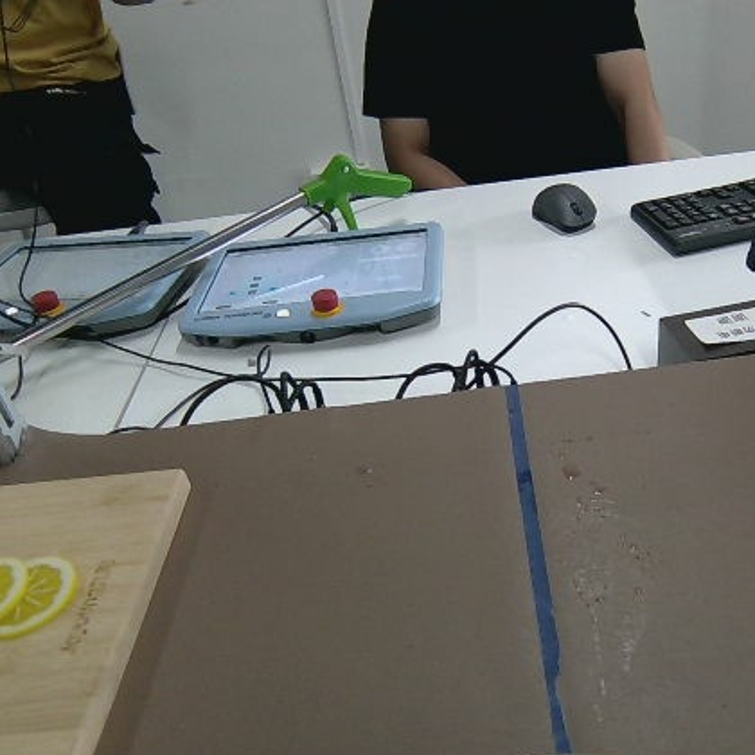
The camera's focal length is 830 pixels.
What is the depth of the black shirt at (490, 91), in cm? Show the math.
Actual size ≈ 42.3 cm
Endpoints: (365, 91), (601, 91)
Size in pixels = 601 − 365 = 236 px
Depth = focal length × actual size / size in pixels = 830 × 42.3 / 236 = 148.8 cm
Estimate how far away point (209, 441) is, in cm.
62.1
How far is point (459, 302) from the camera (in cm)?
96.8
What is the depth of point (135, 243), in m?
1.123
